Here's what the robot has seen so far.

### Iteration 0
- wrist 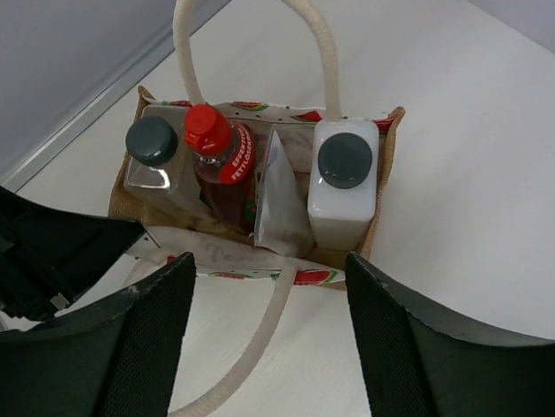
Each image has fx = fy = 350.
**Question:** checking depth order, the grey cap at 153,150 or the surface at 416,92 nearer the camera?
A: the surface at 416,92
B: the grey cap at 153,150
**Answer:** B


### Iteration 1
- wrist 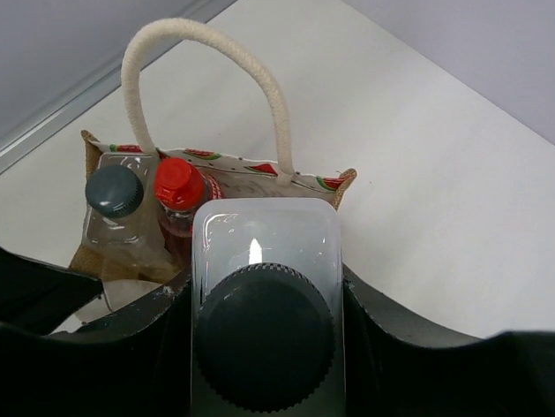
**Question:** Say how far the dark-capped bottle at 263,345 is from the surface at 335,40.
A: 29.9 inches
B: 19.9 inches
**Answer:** B

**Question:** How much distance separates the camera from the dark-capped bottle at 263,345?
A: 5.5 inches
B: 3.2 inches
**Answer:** B

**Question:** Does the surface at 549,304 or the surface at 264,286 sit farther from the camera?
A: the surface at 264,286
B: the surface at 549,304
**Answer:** B


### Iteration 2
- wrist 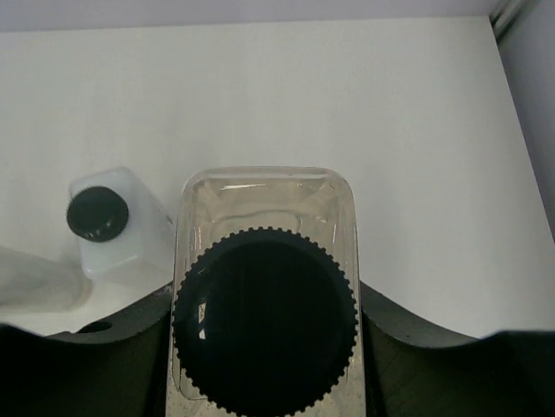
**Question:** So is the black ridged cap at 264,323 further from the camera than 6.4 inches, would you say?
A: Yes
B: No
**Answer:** B


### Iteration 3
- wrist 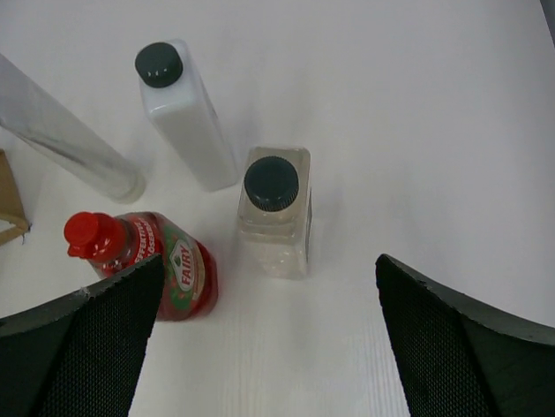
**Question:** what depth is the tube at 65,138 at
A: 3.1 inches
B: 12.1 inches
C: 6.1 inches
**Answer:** B

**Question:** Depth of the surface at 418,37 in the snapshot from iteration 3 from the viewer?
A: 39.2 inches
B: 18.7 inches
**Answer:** B

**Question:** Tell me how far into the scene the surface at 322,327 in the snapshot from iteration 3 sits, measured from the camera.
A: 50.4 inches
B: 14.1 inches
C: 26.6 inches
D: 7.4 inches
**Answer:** B

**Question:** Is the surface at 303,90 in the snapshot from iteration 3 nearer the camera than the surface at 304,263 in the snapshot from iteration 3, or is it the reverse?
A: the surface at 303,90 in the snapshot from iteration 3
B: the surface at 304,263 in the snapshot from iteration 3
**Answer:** B

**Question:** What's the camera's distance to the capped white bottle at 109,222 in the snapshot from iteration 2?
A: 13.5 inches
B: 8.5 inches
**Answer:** B

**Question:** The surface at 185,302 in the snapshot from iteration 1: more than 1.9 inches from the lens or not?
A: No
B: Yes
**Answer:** B

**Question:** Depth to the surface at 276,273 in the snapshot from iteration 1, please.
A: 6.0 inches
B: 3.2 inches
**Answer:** B

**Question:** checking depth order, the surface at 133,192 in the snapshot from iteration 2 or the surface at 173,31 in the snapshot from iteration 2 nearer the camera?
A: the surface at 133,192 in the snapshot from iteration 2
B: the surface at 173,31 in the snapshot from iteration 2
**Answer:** A

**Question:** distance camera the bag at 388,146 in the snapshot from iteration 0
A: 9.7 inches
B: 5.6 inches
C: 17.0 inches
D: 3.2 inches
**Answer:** A

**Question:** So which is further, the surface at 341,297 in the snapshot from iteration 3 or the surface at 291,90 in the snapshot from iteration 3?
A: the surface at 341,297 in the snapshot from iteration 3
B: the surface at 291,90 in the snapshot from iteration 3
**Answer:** B

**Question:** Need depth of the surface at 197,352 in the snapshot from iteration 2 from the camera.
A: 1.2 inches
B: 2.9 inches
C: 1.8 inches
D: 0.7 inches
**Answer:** B

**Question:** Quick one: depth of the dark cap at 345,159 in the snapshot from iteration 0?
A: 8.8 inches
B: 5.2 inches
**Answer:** A

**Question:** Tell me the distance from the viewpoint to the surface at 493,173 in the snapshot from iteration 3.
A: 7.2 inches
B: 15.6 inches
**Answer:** B

